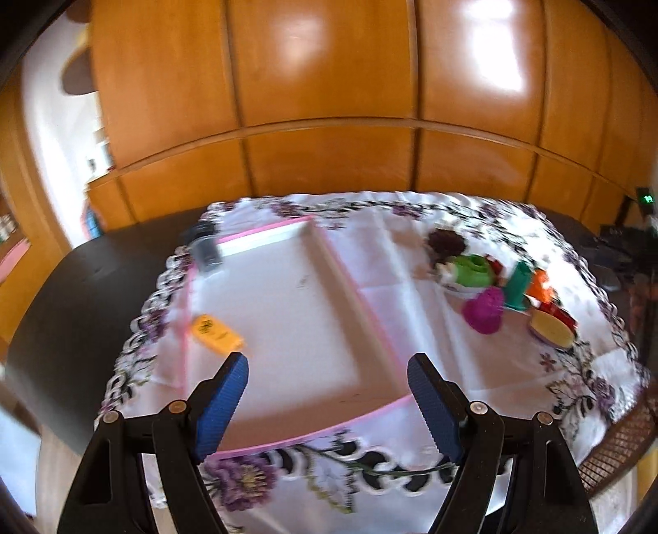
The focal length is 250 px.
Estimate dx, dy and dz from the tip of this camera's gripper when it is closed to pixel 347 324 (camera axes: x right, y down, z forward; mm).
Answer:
(22, 4, 135)

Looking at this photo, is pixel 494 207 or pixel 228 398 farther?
pixel 494 207

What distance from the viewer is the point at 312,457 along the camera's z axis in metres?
0.172

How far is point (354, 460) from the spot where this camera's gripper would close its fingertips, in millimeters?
113

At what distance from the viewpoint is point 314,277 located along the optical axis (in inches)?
12.65

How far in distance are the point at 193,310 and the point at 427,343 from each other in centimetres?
27.3

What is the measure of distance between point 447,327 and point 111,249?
2.432 feet

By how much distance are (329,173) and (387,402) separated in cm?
49.2

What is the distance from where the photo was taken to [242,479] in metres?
0.158

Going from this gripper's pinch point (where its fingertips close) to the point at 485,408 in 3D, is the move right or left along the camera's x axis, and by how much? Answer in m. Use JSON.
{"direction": "right", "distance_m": 0.054}

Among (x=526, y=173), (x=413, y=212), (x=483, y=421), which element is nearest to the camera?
(x=483, y=421)

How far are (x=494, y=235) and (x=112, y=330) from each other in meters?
0.676

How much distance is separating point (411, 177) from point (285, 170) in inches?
11.63

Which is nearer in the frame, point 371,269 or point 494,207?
point 371,269

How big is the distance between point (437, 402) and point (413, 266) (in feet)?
0.909

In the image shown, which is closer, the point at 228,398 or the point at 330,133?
the point at 228,398

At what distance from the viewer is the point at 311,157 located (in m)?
0.505

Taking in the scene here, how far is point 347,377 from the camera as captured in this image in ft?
0.731

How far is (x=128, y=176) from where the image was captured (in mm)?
472

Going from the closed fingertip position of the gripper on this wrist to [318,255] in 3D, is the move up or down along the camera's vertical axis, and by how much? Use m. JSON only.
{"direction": "up", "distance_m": 0.079}

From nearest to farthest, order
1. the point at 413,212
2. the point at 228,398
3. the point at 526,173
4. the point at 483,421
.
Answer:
1. the point at 483,421
2. the point at 228,398
3. the point at 413,212
4. the point at 526,173

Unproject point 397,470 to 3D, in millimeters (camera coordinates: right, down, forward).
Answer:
(57, 146, 158)

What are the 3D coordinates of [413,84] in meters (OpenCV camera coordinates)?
(0.183, -0.426, 0.380)

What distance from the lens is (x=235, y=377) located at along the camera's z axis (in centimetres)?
9.8

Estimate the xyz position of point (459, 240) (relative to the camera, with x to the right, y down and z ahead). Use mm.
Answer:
(181, -64, 310)

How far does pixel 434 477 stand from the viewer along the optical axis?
148 mm

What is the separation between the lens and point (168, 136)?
1.394ft
